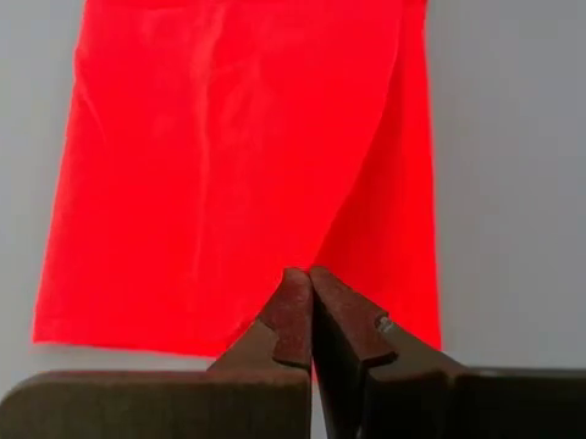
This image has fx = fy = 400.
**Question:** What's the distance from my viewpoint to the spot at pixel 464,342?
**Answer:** 20.8 cm

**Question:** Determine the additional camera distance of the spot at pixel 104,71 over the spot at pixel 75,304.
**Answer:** 3.7 cm

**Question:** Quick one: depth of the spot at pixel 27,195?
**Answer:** 25.1 cm

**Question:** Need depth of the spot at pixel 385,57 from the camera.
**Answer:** 25.0 cm

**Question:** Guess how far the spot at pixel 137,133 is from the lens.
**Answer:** 24.8 cm

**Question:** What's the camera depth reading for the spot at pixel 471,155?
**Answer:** 23.8 cm

